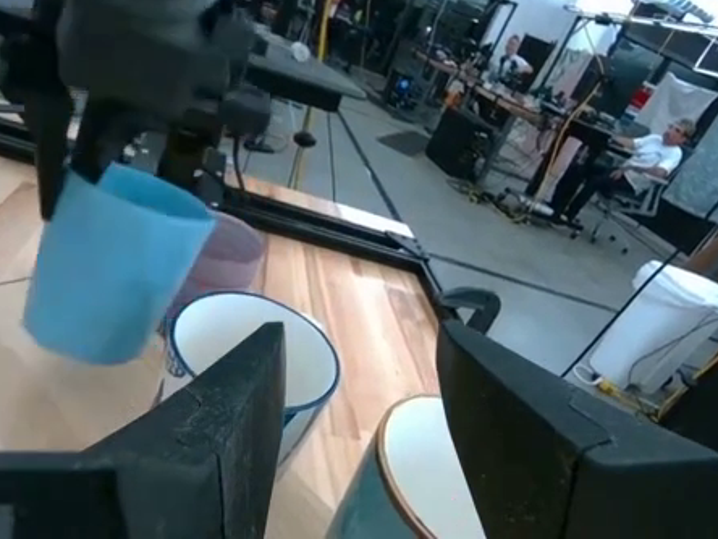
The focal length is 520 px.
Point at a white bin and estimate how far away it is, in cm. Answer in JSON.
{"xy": [683, 306], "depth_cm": 231.5}
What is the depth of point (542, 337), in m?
2.79
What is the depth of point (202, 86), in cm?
21.9
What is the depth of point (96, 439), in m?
0.31
